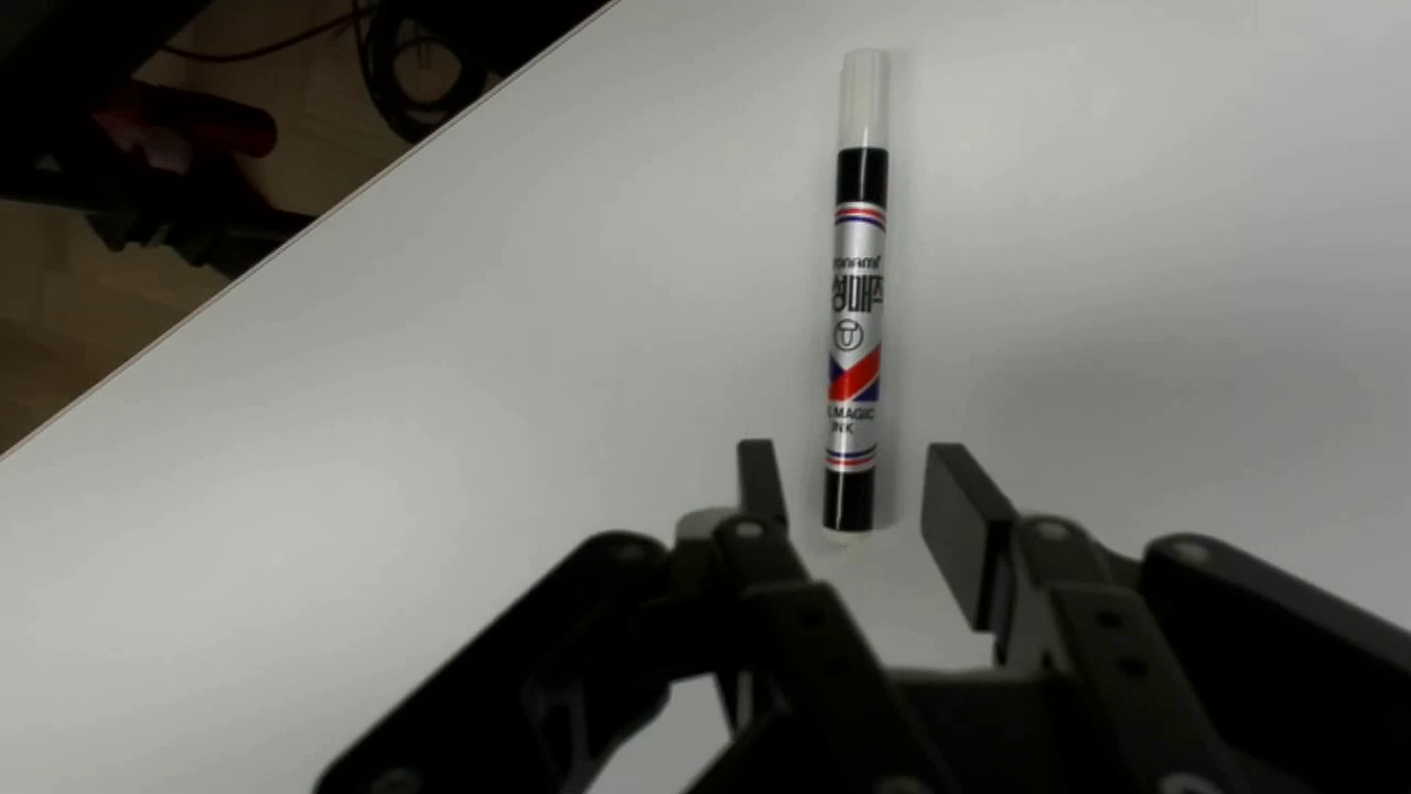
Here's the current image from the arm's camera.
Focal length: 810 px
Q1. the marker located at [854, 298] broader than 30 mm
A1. no

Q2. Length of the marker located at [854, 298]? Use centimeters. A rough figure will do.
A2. Best guess, 15 cm.

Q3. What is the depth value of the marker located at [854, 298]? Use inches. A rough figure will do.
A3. Estimated at 10 in.

